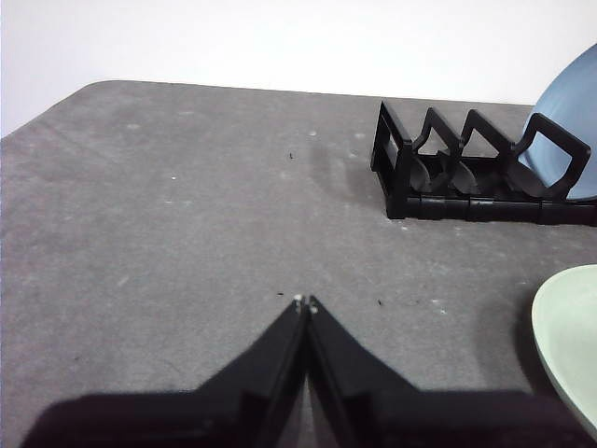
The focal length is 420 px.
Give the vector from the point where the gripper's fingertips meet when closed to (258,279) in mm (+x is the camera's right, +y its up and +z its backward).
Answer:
(-36, -15, -189)

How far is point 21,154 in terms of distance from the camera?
1.539 ft

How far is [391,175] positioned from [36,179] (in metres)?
0.354

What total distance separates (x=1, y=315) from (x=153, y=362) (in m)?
0.112

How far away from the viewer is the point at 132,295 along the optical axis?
29.9cm

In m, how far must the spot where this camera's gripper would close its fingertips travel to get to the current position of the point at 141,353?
0.168

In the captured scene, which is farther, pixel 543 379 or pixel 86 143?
pixel 86 143

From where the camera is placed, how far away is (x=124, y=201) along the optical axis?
15.81 inches

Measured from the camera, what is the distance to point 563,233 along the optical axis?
40.6 cm

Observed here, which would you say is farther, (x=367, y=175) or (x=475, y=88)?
(x=475, y=88)

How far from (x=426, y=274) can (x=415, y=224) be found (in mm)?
76

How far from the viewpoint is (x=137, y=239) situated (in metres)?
0.353

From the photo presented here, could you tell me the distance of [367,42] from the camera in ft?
2.331

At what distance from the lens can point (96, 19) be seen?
68.5cm

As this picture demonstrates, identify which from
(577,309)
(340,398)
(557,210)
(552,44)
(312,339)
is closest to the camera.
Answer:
(340,398)

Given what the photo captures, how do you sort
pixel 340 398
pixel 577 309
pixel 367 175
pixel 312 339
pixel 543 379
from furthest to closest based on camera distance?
1. pixel 367 175
2. pixel 577 309
3. pixel 543 379
4. pixel 312 339
5. pixel 340 398

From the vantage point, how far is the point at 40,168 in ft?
1.459

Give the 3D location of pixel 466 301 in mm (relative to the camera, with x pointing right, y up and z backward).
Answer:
(120, -57, -317)

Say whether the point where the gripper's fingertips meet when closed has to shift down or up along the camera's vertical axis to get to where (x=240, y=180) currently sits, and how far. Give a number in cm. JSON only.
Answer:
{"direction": "up", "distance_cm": 7.4}

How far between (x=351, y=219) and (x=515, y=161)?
8.49 inches

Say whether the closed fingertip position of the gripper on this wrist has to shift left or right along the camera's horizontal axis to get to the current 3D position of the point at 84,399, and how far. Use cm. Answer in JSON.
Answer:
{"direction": "left", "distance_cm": 2.9}

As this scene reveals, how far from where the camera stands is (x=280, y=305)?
300mm

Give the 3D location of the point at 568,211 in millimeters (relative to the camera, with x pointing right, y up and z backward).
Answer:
(254, 13, -412)

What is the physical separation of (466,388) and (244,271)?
0.173 m

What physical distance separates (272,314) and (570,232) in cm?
30.5

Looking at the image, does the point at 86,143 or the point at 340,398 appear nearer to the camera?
the point at 340,398

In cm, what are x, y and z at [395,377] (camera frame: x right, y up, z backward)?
(1.8, -3.0, -8.4)
